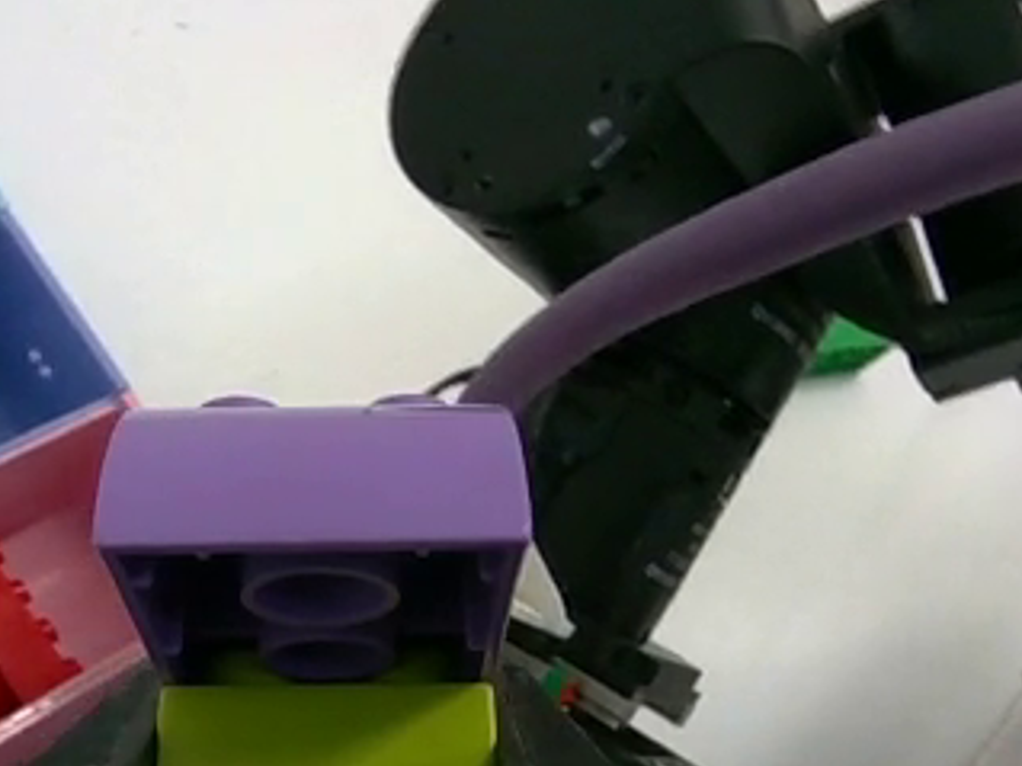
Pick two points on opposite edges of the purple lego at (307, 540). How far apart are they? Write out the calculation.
Actual size ≈ 3.1 cm
Edges: (97, 540), (527, 540)
Size in pixels = 527 - 97 = 430 px
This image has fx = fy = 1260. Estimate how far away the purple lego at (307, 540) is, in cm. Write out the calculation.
Distance from the camera = focal length * actual size / size in pixels = 1260 * 3.1 / 430 = 9.1 cm
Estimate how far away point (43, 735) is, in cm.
37.6
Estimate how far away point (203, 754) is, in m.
0.117
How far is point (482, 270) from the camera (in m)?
0.578
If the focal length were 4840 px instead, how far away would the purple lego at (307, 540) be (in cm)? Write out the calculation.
Distance from the camera = focal length * actual size / size in pixels = 4840 * 3.1 / 430 = 34.9 cm
